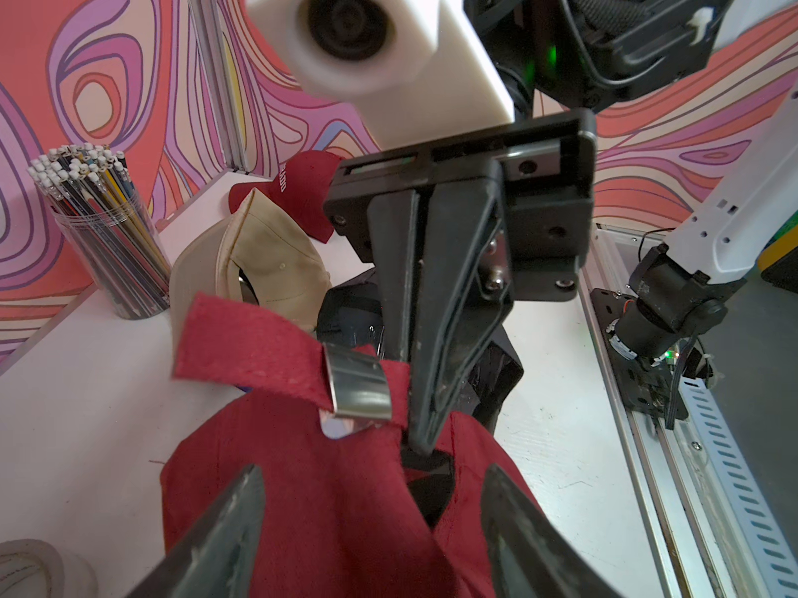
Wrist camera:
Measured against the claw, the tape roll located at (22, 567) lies left.
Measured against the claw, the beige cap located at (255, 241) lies left.
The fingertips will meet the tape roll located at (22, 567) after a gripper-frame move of 10.5 inches left, 8.0 inches down and 3.1 inches forward.
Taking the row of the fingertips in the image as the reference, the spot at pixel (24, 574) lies below it.
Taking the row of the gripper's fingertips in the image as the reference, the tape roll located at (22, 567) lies below it.
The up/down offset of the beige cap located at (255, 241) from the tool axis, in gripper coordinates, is 2.1 inches down.
